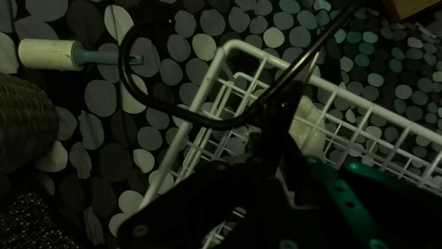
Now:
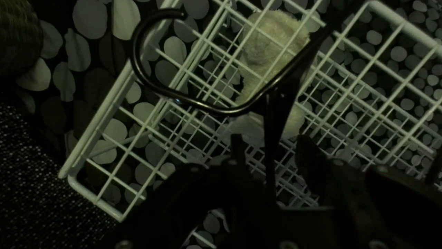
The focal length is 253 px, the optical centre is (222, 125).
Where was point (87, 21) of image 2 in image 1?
[98, 101]
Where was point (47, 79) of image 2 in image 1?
[65, 159]
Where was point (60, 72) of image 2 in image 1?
[76, 152]
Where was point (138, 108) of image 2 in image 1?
[153, 176]
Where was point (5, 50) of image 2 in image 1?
[25, 143]
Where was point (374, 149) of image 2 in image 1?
hidden
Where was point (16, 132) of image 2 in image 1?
[37, 218]
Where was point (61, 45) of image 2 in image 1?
[76, 126]
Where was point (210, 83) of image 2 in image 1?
[221, 144]
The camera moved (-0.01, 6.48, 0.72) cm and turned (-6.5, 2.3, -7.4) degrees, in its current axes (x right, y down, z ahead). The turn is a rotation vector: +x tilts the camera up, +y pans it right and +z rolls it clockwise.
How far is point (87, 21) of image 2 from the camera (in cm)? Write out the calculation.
In image 1: (98, 101)
Lens distortion: small
With the camera's turn undone = (98, 101) rotated by (6.5, -2.3, 7.4) degrees = (89, 54)
Shift in y = 54 − 21 = 33 px
Pixels from centre = 54 − 125 = -71 px
Depth = (focal length × move down − pixels from centre × move ahead) / shift = (253 × 6.48 − (-71) × 0.72) / 33 = (1639.44 − (-51.12)) / 33 = 1690.56 / 33 = 51.2 cm
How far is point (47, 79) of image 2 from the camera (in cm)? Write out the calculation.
In image 1: (65, 159)
Lens distortion: small
With the camera's turn undone = (65, 159) rotated by (6.5, -2.3, 7.4) degrees = (50, 109)
Shift in y = 109 − 79 = 30 px
Pixels from centre = 109 − 125 = -16 px
Depth = (focal length × move down − pixels from centre × move ahead) / shift = (253 × 6.48 − (-16) × 0.72) / 30 = (1639.44 − (-11.52)) / 30 = 1650.96 / 30 = 55.0 cm
